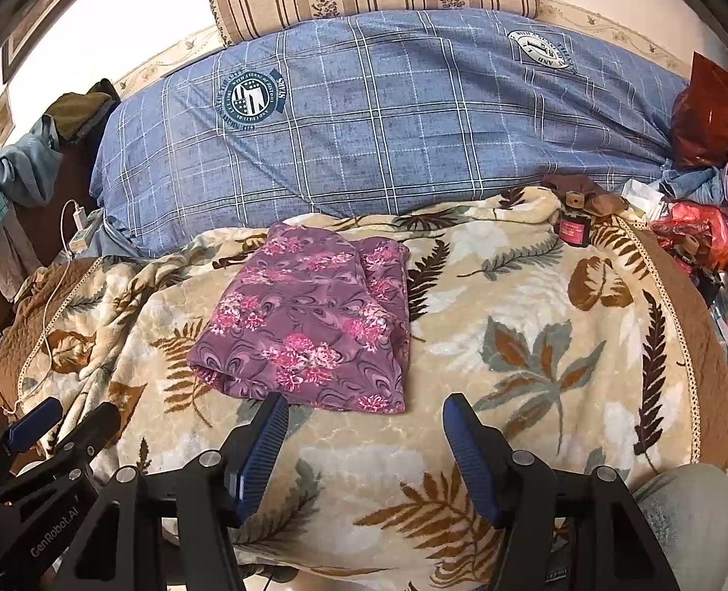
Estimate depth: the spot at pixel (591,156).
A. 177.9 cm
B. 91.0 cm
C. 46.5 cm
C.
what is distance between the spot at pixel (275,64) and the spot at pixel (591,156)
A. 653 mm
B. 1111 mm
A.
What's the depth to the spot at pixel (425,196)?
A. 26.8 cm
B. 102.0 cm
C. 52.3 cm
C.
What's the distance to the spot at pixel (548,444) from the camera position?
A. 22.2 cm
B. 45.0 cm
A.
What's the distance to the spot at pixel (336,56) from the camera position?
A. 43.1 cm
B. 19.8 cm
A.
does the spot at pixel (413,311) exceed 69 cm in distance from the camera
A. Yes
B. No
B.
